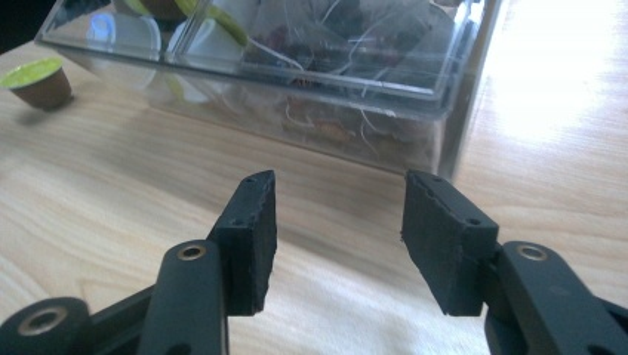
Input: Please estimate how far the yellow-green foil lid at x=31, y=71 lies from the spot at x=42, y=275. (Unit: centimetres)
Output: ~22.1 cm
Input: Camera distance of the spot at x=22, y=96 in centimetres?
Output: ~28.9 cm
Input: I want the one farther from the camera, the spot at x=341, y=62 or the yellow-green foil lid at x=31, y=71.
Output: the yellow-green foil lid at x=31, y=71
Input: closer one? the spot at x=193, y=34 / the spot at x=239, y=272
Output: the spot at x=239, y=272
